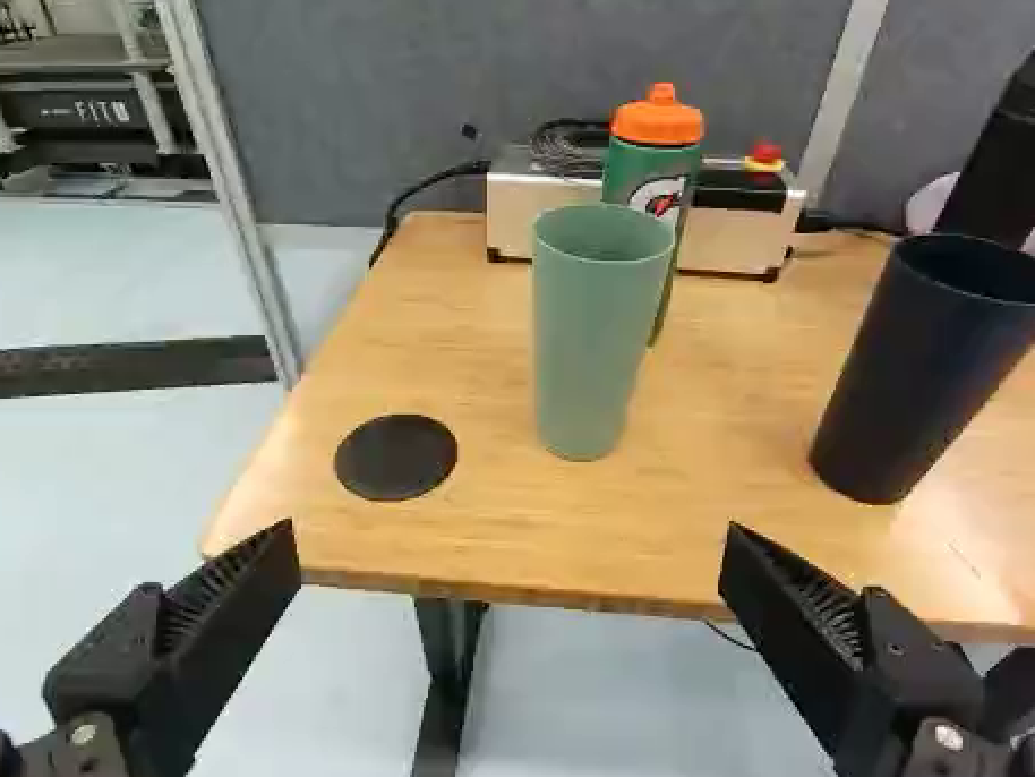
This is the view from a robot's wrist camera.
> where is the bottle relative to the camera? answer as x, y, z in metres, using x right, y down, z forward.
(0.110, -0.200, 0.413)
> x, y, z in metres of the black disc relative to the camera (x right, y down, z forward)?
(-0.088, 0.035, 0.416)
